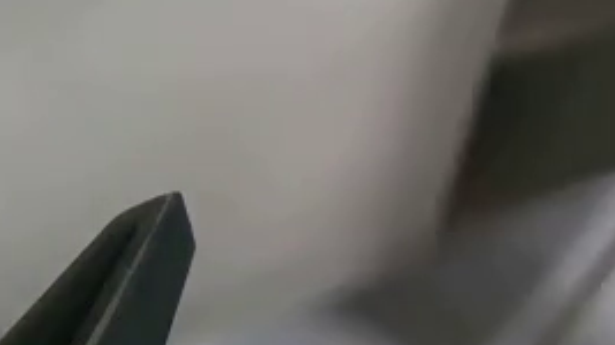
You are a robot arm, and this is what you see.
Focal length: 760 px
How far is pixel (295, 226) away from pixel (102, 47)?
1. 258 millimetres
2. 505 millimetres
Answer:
1
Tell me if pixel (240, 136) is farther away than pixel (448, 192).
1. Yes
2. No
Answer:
2
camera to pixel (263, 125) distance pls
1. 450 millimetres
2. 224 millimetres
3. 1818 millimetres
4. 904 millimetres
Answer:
1
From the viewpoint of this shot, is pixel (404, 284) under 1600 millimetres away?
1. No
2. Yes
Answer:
2
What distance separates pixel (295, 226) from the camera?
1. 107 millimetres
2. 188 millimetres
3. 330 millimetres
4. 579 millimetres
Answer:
4
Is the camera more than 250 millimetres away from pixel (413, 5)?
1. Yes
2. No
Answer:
1
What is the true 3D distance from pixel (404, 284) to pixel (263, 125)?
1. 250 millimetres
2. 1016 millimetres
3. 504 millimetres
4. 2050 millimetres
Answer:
3
